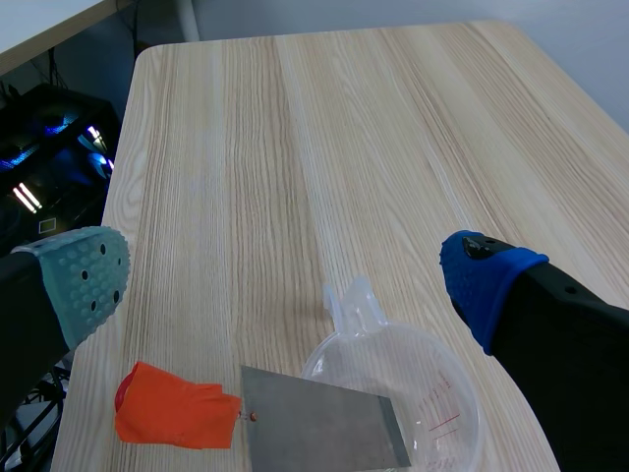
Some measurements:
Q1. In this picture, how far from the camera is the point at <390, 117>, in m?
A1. 0.465 m.

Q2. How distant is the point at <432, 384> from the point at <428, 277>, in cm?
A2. That's roughly 11.8 cm.

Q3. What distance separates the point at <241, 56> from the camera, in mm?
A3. I'd say 544 mm.

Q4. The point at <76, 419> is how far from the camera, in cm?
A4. Maybe 26.3 cm.

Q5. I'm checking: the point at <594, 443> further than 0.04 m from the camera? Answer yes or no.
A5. Yes

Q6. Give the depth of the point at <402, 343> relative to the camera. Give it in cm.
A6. Looks like 21.8 cm.

